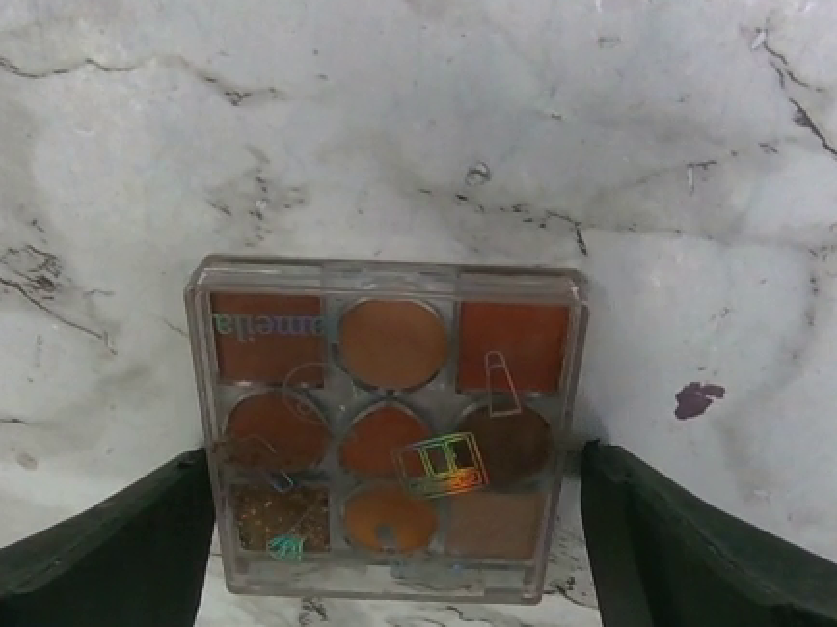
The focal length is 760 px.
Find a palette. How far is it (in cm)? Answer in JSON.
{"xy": [386, 404], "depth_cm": 13.3}
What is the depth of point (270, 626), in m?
0.177
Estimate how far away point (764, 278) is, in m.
0.130
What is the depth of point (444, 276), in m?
0.127
